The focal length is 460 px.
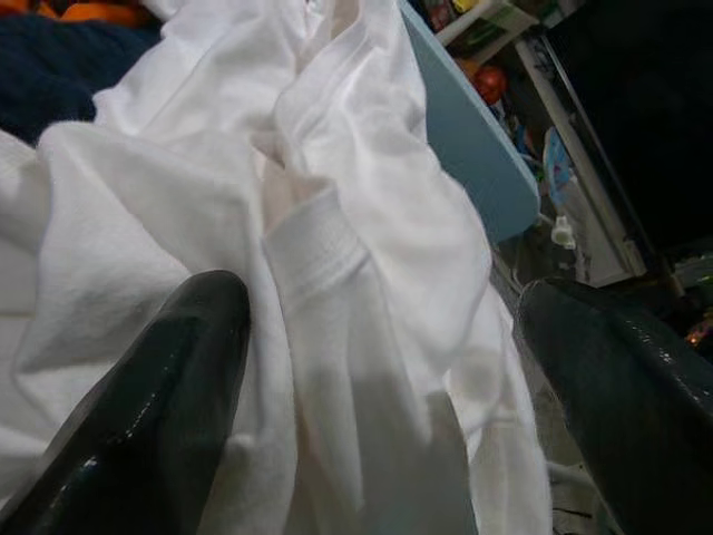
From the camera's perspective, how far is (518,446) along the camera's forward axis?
158 millimetres

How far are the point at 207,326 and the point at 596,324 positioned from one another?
2.59 inches

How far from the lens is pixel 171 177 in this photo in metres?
0.106

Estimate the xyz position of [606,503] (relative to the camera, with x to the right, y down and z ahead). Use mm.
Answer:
(38, 37, 71)

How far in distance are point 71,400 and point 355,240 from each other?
0.066m

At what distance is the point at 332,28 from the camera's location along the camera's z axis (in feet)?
0.863

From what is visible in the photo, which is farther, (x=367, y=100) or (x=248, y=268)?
(x=367, y=100)

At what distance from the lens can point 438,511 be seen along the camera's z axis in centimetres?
10.2

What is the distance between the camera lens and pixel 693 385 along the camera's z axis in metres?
0.061

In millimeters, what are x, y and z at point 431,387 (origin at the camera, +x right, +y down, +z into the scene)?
(18, 30, 115)

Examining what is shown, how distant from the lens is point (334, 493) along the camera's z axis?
94 millimetres

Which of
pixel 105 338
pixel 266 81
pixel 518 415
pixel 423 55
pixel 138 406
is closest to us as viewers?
pixel 138 406

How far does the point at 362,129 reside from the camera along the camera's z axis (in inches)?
8.22

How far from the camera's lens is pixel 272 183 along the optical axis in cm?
13.3

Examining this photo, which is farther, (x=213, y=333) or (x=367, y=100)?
(x=367, y=100)

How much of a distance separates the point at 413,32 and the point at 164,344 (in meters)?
0.342

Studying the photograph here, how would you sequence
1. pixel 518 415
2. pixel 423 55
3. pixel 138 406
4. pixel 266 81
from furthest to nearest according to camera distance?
pixel 423 55, pixel 266 81, pixel 518 415, pixel 138 406

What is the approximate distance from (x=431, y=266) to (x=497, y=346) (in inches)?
1.53

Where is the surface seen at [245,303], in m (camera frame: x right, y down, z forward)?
(-0.022, 0.007, 0.087)

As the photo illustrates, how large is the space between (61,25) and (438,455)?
0.197 metres

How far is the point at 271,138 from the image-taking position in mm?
165

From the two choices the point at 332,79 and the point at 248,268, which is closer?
the point at 248,268
